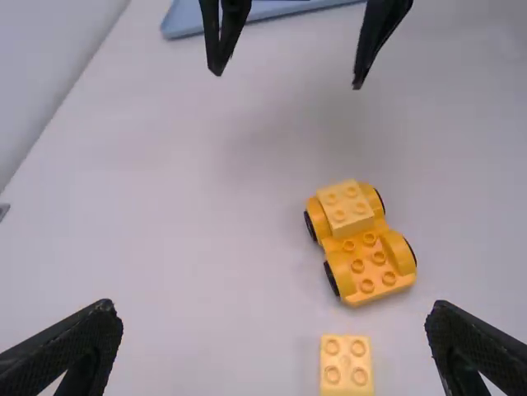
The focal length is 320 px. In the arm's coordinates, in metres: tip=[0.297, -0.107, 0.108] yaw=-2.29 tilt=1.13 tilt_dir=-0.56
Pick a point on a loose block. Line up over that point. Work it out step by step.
Loose block: at (347, 365)
Spot straight below the gripper: (339, 380)
Gap right in the image ~ 0.006 m
Gap up in the image ~ 0.009 m
Image right, in the arm's axes = (cos(yaw), sin(yaw)) = (cos(-2.29), sin(-2.29)) = (-0.659, -0.752)
Image up, in the arm's axes = (-sin(yaw), cos(yaw)) = (0.752, -0.659)
Move = gap right * image right + gap up * image up = 0.006 * (-0.659, -0.752) + 0.009 * (0.752, -0.659) = (0.003, -0.010) m
New position = tip + move = (0.297, -0.107) + (0.003, -0.010) = (0.300, -0.117) m
Distance to move = sqrt(0.003**2 + (-0.010)**2) = 0.010 m
Lined up before the move (within 0.02 m)? 0.010 < 0.02, so yes
